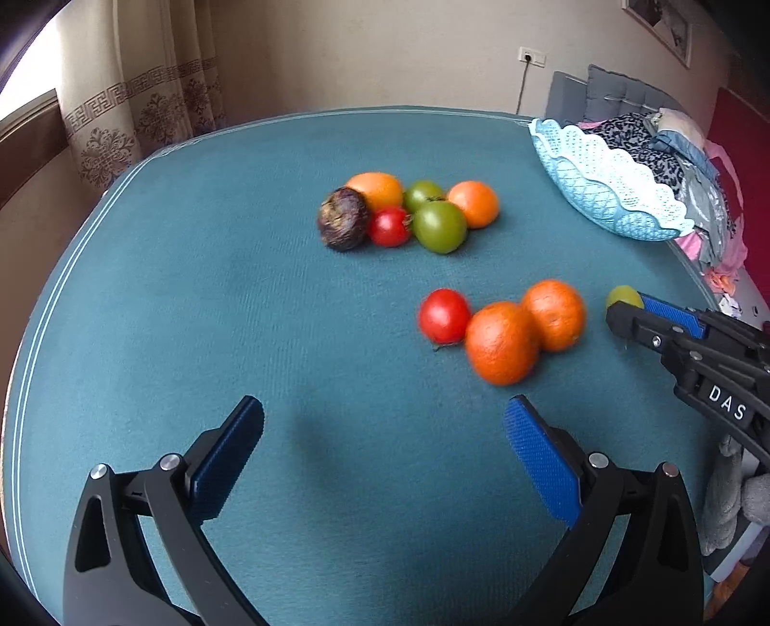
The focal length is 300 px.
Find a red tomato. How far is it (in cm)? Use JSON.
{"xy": [389, 225], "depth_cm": 18.1}
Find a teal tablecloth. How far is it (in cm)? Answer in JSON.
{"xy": [241, 313], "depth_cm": 15.7}
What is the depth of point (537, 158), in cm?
32.2
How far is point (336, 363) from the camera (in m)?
0.142
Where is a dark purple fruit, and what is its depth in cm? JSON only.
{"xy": [343, 219], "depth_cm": 17.1}
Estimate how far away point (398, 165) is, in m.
0.270
